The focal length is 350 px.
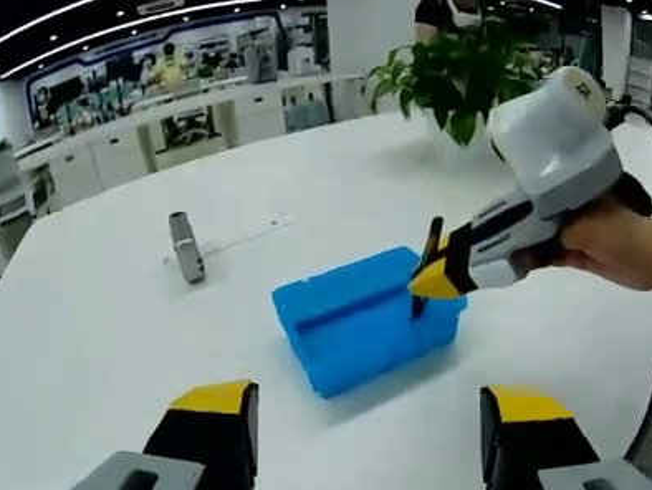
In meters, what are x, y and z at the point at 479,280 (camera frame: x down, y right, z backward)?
(0.025, 0.102, -0.218)

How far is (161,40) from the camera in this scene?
165.78 inches

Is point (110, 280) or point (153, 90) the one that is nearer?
point (110, 280)

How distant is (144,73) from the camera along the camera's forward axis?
3939mm

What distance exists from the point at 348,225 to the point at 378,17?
8.430 ft

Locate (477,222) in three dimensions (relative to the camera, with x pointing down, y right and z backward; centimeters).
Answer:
(-1.6, 11.7, -25.2)

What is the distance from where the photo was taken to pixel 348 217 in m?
0.58

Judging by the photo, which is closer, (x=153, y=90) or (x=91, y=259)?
(x=91, y=259)

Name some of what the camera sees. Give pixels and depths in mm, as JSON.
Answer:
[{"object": "tweezers", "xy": [432, 239], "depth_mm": 267}, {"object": "container", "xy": [336, 318], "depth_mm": 383}]

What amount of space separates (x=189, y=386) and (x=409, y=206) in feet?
1.47

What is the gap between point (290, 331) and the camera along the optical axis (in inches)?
12.30

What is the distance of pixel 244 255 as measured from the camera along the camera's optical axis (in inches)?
20.70

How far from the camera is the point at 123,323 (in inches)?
16.39

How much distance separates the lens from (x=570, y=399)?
0.24 metres

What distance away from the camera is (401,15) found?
2380mm

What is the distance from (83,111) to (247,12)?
285.8cm

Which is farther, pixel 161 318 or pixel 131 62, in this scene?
pixel 131 62

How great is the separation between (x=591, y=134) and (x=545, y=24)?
5.88 meters
